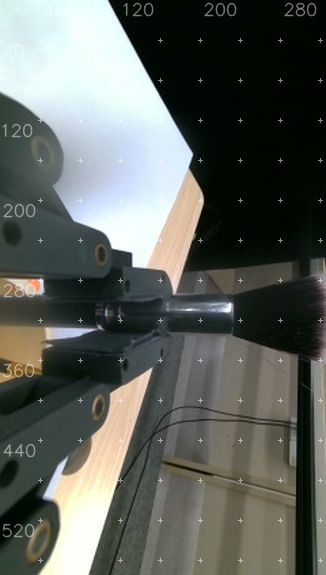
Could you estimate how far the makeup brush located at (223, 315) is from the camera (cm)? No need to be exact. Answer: 8 centimeters or so.
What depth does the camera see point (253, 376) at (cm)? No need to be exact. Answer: Around 137 centimeters.
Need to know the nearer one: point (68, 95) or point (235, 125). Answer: Should be point (68, 95).
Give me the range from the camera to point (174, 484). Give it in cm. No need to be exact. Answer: The depth is 140 centimeters.
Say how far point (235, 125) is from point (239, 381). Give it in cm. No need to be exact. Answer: Around 108 centimeters, point to point.
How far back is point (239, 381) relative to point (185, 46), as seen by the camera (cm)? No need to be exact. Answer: About 58 centimeters.
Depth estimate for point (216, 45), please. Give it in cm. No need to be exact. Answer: I'd say 80 centimeters.
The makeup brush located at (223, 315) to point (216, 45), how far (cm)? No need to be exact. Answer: Around 99 centimeters.
